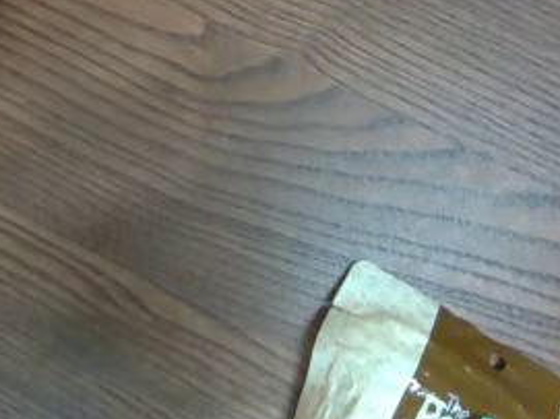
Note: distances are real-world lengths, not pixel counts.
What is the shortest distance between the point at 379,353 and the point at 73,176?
0.163 meters

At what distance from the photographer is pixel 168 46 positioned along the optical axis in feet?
1.051

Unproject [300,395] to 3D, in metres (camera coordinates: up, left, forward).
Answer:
(-0.088, -0.009, 0.319)

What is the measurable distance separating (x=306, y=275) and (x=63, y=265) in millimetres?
117

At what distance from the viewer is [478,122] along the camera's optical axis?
0.331 meters

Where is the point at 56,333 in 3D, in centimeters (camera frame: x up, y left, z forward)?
(-6.0, 10.8, 31.1)

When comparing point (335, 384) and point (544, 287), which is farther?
point (544, 287)

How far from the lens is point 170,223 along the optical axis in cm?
31.7

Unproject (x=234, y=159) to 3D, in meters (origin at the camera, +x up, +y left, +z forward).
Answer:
(0.023, 0.022, 0.321)

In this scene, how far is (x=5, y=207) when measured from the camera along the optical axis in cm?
31.1

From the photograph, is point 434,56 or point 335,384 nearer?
point 335,384

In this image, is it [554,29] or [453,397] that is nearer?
[453,397]

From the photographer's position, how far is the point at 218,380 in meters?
0.316

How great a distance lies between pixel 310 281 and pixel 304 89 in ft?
0.296

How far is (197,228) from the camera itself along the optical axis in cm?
31.8

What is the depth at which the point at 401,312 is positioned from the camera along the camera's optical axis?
0.316 meters

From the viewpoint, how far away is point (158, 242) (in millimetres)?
316

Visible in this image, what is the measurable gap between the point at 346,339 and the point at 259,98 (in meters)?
0.119

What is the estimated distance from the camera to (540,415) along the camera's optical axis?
1.038 feet

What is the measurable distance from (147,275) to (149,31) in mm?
116

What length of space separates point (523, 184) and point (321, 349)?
12.2cm
